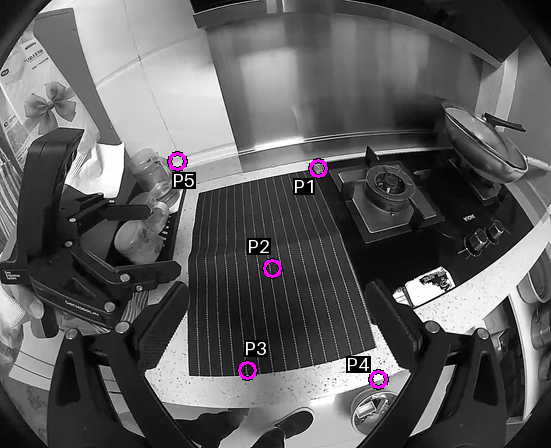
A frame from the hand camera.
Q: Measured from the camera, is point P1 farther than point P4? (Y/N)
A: Y
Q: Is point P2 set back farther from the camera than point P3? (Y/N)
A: Y
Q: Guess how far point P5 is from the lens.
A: About 518 mm
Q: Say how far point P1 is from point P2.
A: About 297 mm
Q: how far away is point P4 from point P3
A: About 205 mm
